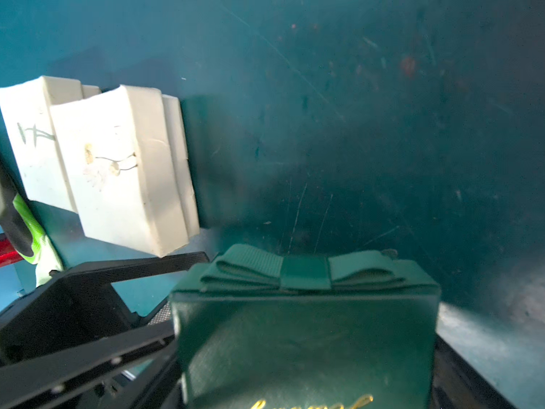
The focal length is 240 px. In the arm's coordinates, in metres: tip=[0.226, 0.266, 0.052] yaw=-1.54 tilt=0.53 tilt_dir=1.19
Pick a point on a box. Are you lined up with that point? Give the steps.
Box: at (112, 133)
Going straight down, the gripper lands at: (301, 349)
Offset right in the image ≈ -0.119 m
Offset up in the image ≈ 0.077 m
Image right, in the arm's axes = (cos(yaw), sin(yaw)) = (cos(-1.54), sin(-1.54)) = (0.031, -1.000)
Image up, in the arm's axes = (-sin(yaw), cos(yaw)) = (1.000, 0.031)
Move = offset right × image right + offset up × image up = -0.119 × (0.031, -1.000) + 0.077 × (1.000, 0.031) = (0.073, 0.121) m
New position = tip + move = (0.226, 0.266) + (0.073, 0.121) = (0.299, 0.387) m
Distance to move = √(0.073² + 0.121²) = 0.141 m
Lined up (within 0.02 m)? 0.141 ≥ 0.02, so no
